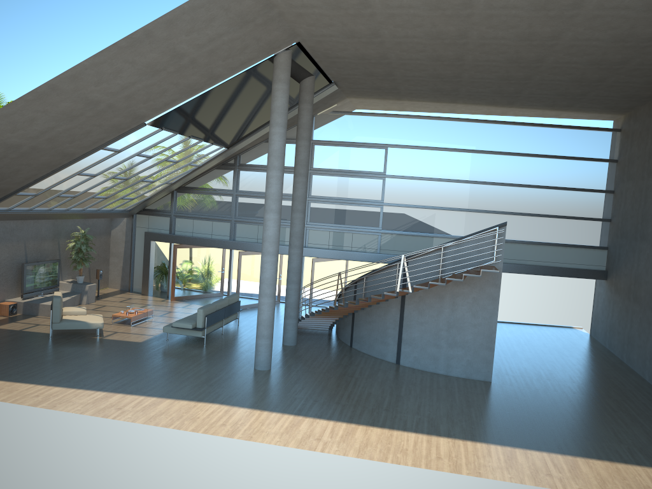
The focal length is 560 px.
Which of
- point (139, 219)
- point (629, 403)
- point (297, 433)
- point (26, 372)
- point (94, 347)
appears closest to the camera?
point (297, 433)

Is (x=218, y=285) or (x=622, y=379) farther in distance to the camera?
(x=218, y=285)

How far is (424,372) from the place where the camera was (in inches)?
519

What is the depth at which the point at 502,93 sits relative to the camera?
15.6 metres

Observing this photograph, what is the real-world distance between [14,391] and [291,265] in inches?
268

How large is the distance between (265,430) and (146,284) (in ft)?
40.3

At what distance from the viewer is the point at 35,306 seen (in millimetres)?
15977

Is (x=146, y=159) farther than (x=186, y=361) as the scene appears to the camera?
Yes

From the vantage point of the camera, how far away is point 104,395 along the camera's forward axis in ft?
33.7

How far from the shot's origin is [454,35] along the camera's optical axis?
1076cm

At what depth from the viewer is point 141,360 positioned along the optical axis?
1249cm

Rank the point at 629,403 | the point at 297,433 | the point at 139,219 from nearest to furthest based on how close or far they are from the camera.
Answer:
the point at 297,433 → the point at 629,403 → the point at 139,219

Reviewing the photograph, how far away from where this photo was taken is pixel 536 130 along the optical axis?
17769 mm

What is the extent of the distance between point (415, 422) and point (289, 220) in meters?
9.89

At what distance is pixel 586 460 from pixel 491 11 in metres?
7.43

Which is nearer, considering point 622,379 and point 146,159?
point 622,379

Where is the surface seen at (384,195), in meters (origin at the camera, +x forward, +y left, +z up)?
(18.08, -1.89, 1.58)

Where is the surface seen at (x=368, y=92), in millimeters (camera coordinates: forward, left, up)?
(16796, -1259, 4517)

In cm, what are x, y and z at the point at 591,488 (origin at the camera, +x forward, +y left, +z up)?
(802, -377, -347)

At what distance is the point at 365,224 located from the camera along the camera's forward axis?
18226 mm

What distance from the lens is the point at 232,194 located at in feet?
62.5

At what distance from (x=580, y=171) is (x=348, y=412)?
471 inches

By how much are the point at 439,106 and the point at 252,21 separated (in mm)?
9440
